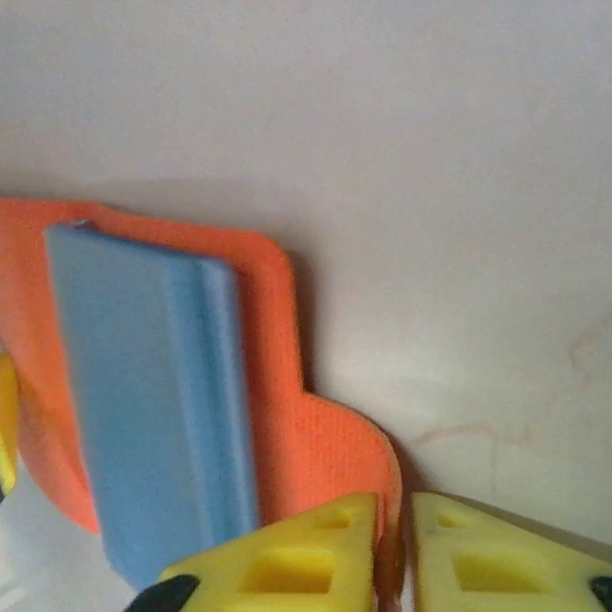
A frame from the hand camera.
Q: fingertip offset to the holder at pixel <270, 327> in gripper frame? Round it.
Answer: left 1 inch; up 1 inch; forward 1 inch
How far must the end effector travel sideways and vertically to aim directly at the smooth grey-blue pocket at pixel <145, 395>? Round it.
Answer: left 2 inches; up 0 inches
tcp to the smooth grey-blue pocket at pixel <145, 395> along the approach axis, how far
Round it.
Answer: 1 inch
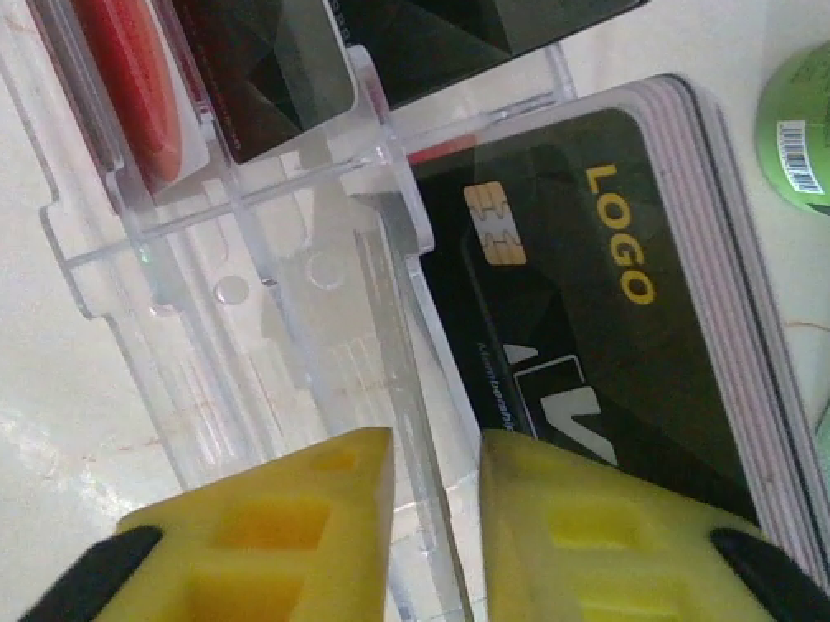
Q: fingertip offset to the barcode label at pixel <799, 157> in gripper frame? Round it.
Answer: right 4 inches; up 1 inch; forward 3 inches
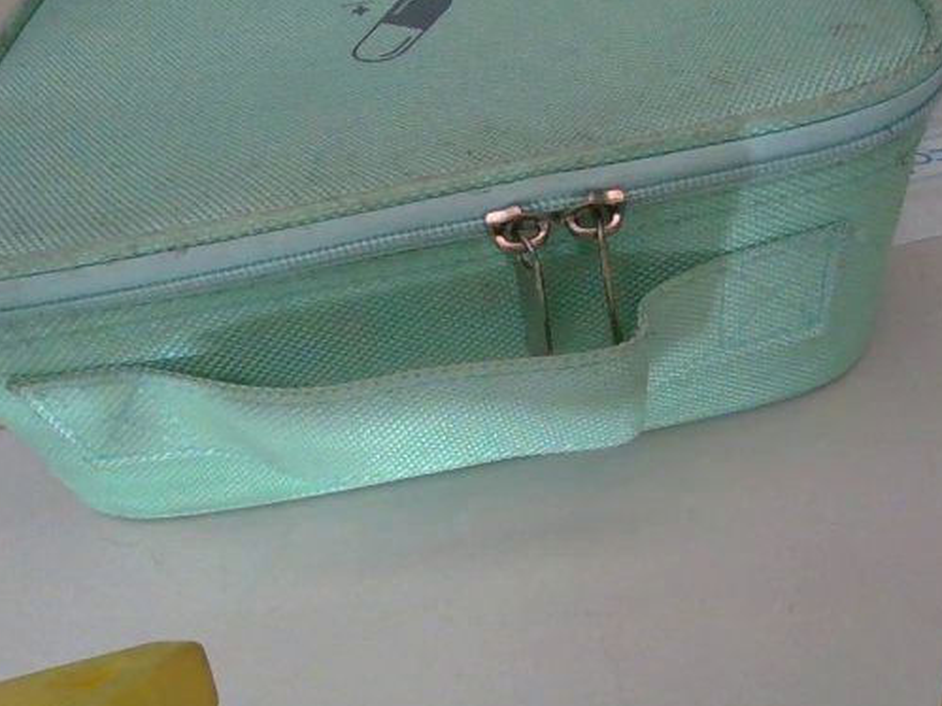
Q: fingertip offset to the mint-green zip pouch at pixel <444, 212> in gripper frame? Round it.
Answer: left 1 inch; up 2 inches; forward 3 inches
